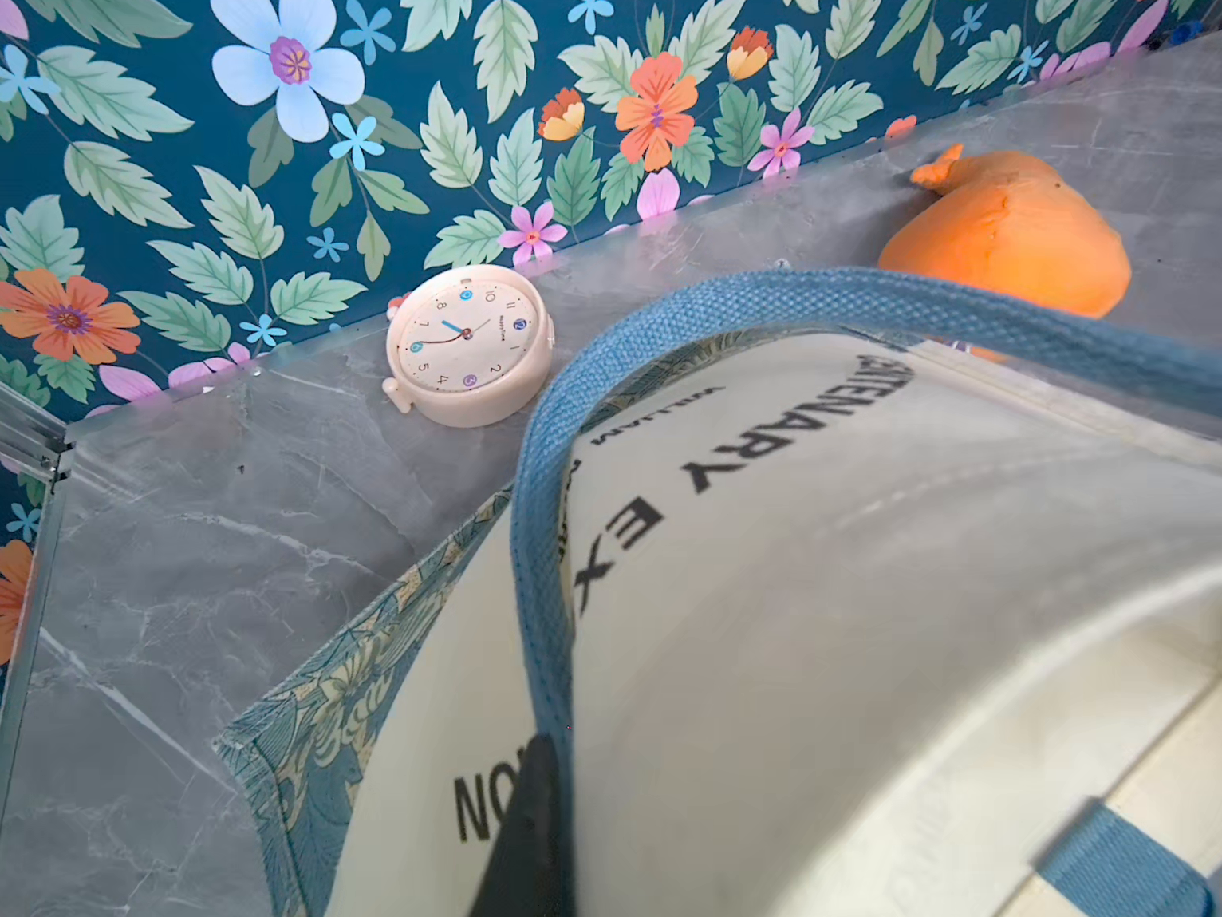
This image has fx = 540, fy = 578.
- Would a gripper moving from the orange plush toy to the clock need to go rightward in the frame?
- no
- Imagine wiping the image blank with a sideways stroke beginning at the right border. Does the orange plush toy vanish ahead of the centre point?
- yes
